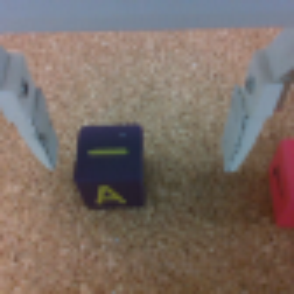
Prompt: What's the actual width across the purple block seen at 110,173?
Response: The purple block seen at 110,173: about 3.4 cm.

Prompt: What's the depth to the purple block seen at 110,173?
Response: Roughly 18.5 cm from the viewpoint.

